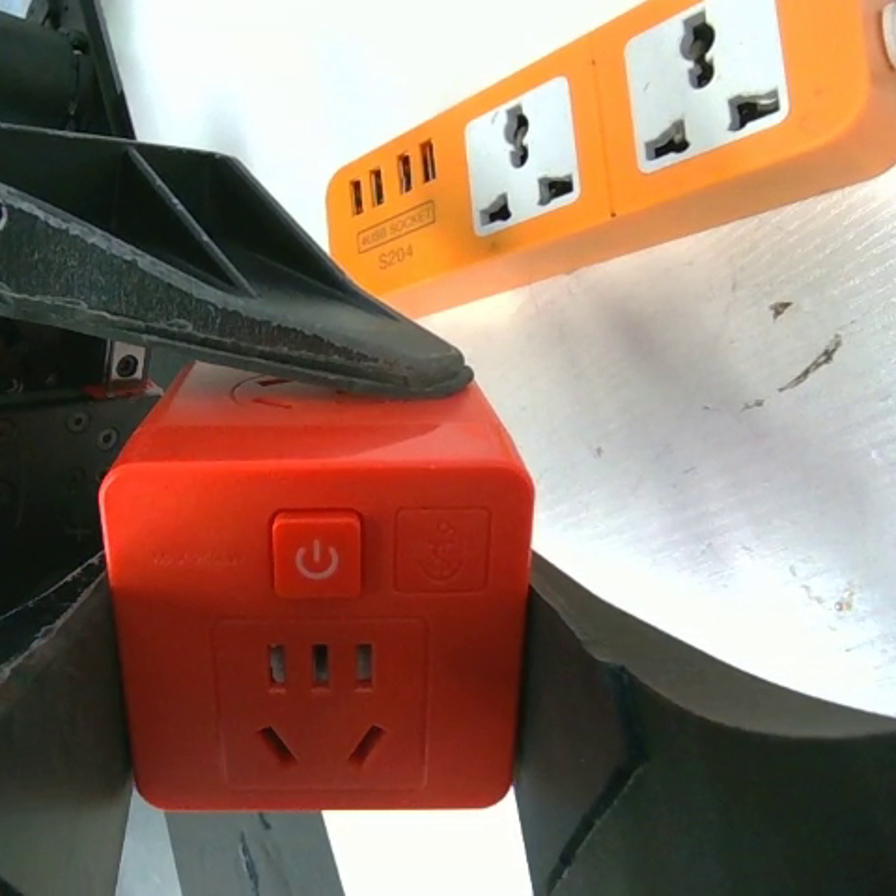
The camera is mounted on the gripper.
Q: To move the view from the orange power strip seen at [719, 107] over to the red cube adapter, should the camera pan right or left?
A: Left
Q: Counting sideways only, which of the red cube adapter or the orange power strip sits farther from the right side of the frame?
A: The red cube adapter
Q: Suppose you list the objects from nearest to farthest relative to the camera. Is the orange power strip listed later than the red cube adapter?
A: Yes
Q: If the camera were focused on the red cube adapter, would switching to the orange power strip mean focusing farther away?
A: Yes
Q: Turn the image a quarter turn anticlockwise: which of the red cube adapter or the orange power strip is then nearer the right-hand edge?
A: The red cube adapter
